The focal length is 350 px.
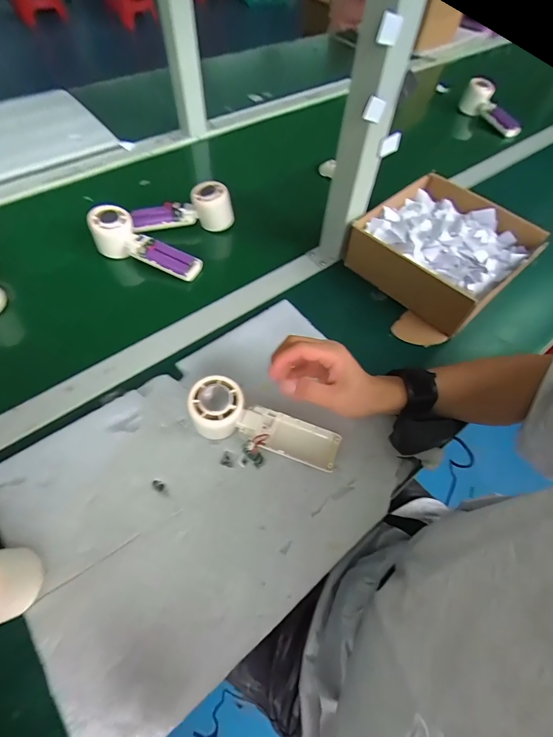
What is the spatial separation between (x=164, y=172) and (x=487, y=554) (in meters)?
0.779

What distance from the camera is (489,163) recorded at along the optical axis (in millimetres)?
734

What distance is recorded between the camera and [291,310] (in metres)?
0.478

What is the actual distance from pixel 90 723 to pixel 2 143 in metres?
0.931

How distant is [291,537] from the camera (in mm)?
339

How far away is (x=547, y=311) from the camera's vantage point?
54.72 inches

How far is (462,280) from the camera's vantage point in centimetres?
46.4

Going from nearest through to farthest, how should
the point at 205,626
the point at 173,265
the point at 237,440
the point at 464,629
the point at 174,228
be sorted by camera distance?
1. the point at 464,629
2. the point at 205,626
3. the point at 237,440
4. the point at 173,265
5. the point at 174,228

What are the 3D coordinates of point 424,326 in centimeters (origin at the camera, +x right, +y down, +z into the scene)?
(20.4, -5.7, 48.1)

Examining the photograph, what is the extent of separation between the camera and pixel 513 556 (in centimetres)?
24.5

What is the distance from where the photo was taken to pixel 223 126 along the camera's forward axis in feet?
2.513

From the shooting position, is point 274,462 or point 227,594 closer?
point 227,594

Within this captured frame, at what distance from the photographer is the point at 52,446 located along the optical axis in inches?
14.57

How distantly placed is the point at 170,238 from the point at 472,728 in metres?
0.629

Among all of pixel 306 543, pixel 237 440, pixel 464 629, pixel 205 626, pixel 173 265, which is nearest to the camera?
pixel 464 629

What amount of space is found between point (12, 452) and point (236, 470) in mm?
234

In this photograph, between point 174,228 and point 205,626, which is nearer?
point 205,626

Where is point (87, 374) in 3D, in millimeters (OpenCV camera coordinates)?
(-233, 7, 431)

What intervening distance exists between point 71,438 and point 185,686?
0.253 m

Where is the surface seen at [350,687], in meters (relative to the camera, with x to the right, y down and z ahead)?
(0.062, 0.265, 0.290)

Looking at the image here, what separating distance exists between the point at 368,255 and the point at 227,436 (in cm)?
31.5

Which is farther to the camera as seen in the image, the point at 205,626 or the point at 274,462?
the point at 274,462

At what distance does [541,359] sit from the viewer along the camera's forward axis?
38.8 cm
